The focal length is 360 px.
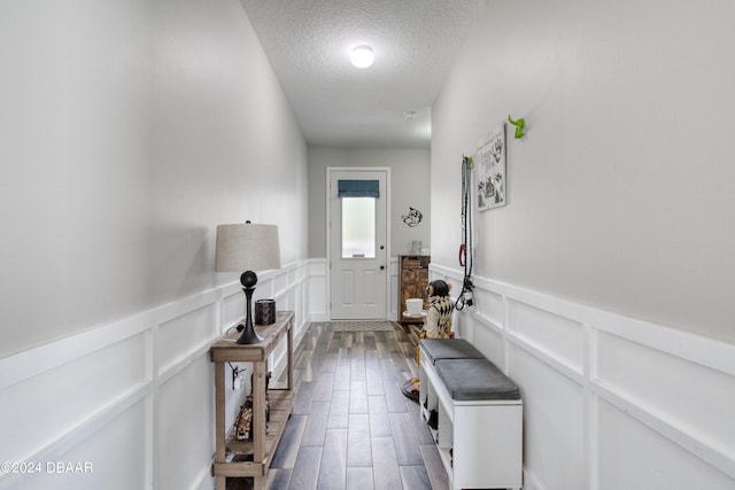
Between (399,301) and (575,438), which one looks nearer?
(575,438)

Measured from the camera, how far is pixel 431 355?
2.20 m

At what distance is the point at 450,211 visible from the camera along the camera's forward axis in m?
3.09

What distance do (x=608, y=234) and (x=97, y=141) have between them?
1.52m

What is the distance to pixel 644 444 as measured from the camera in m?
1.00

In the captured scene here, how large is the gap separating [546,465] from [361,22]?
2715mm

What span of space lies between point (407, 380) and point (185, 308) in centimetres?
228

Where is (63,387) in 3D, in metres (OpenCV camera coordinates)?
(-0.74, 0.35, 0.89)

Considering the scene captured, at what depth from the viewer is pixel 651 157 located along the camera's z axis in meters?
0.96

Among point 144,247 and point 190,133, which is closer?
point 144,247

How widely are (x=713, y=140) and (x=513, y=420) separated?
1.36 metres

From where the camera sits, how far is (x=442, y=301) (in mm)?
2621

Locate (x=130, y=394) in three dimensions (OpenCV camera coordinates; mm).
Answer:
(-742, 467, 1137)

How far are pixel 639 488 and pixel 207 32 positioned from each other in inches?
95.7

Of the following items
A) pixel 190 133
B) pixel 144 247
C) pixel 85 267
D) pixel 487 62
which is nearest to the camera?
pixel 85 267

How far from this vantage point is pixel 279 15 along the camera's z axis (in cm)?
238

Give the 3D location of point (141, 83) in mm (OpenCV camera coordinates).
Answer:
(-748, -537, 1203)

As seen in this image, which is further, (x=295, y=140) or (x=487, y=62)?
(x=295, y=140)

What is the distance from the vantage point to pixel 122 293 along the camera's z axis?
3.66ft

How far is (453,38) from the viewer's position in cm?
266

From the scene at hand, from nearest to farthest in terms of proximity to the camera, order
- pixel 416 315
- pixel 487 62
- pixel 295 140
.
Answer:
pixel 487 62 → pixel 416 315 → pixel 295 140

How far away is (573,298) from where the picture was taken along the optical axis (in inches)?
52.2

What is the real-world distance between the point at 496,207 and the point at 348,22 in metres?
1.60
